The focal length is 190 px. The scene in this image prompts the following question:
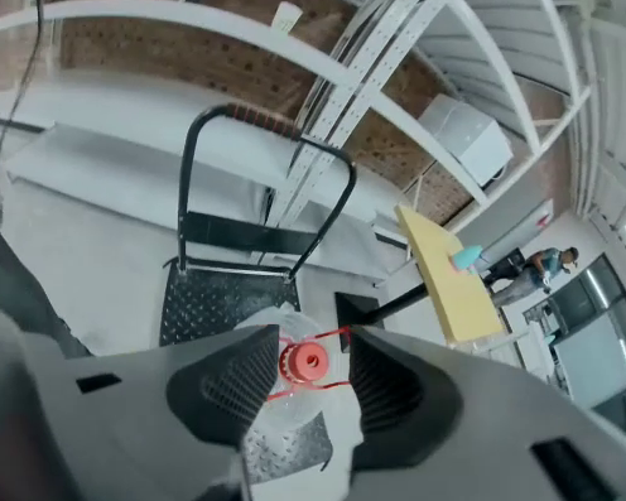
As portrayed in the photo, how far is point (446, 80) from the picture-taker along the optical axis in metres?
0.788

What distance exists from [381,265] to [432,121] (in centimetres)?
107.2

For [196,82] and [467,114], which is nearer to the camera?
[467,114]

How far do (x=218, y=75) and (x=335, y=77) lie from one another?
91.9 cm

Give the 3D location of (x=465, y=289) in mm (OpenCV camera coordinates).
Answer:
(656, 181, 700)

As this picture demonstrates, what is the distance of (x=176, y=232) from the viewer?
3.278 feet

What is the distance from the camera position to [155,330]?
2.291 feet

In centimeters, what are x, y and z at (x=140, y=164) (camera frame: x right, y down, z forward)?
(-107.3, -51.1, 86.7)

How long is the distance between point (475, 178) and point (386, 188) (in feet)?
1.964

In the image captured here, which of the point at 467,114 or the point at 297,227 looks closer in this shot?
the point at 467,114

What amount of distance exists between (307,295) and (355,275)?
1.691ft

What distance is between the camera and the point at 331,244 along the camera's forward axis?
1.339 meters

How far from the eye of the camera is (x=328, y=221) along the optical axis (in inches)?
27.81

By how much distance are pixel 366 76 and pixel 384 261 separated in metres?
1.329

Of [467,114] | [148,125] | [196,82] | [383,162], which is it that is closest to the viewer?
[148,125]

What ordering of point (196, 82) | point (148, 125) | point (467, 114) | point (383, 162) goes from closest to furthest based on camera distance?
point (148, 125), point (467, 114), point (196, 82), point (383, 162)

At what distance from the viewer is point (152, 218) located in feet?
2.641

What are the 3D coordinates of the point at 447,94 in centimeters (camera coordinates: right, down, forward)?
(94.2, -105.9, 90.5)

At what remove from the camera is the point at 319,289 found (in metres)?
1.304

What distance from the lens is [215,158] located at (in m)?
0.609

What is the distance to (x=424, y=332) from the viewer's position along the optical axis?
156.0 cm

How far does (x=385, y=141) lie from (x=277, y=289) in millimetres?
1273

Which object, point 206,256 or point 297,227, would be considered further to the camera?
point 297,227
